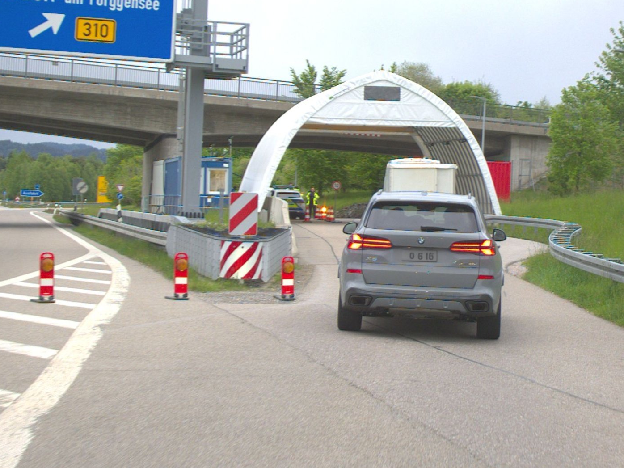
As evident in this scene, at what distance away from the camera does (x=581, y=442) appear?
10.3 meters

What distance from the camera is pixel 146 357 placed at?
14792 mm

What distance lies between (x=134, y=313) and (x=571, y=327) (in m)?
5.91

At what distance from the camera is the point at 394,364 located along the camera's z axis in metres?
14.9

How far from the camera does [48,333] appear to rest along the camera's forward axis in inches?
676

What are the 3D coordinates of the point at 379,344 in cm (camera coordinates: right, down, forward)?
(76, 123, 1716)

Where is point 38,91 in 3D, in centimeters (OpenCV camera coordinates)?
(-1408, -727, 7893)

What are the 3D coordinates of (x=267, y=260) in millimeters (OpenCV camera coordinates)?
(-799, 470, 27489)

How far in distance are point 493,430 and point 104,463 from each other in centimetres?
303

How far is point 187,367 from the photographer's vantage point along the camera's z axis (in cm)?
1388

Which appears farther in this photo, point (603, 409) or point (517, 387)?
point (517, 387)

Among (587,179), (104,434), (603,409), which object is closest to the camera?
(104,434)

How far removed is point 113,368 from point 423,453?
498 cm

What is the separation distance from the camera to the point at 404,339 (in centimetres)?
1834

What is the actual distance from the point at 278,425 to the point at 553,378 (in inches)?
196

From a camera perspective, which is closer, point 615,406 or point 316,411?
point 316,411

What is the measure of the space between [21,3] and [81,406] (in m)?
30.1

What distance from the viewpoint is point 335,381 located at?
13.2 metres

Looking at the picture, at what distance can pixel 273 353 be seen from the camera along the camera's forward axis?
15541 mm

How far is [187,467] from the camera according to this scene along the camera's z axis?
8.69 m

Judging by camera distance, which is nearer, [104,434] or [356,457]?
[356,457]

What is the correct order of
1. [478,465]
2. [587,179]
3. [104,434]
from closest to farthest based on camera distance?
[478,465] < [104,434] < [587,179]

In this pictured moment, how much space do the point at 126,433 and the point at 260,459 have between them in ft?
4.41
